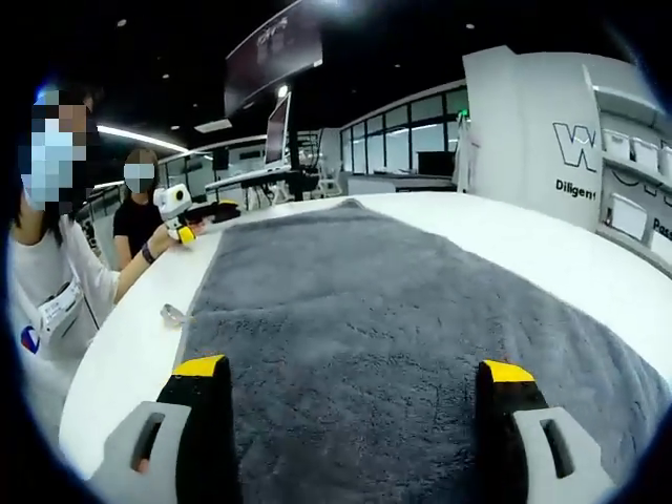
Out of the surface at [465, 216] and the surface at [383, 131], closest to the camera is the surface at [465, 216].
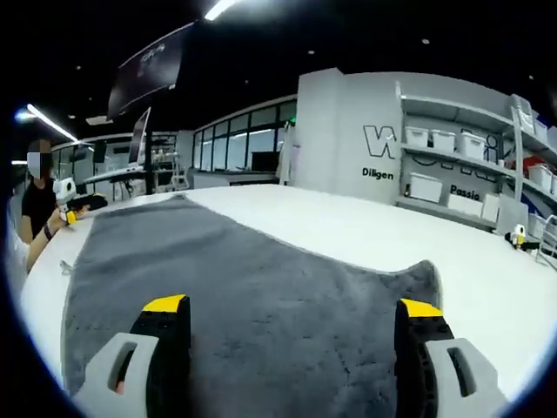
Out of the surface at [378, 318] and the surface at [373, 148], closest to the camera is the surface at [378, 318].
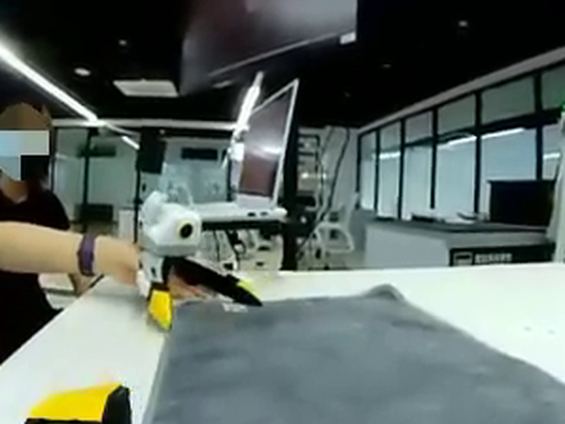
Out of the surface at [531, 326] and the surface at [222, 38], closest to the camera is the surface at [531, 326].
